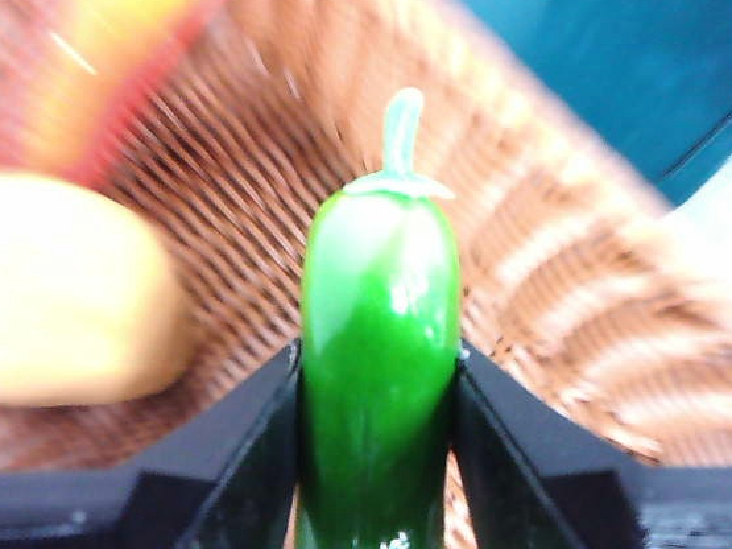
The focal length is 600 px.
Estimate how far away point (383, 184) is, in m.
0.109
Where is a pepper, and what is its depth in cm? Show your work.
Pixel: (381, 265)
Opposite edges: (302, 318), (458, 320)
Span in pixels = √((458 − 302)² + (320 − 318)²) = 156 px
Actual span ≈ 2.8 cm
Depth = focal length × actual span / span in pixels = 600 × 2.8 / 156 = 10.8 cm
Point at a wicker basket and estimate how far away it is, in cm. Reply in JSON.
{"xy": [583, 302], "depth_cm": 17.7}
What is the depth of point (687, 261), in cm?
15.4
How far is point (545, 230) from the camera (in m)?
0.173
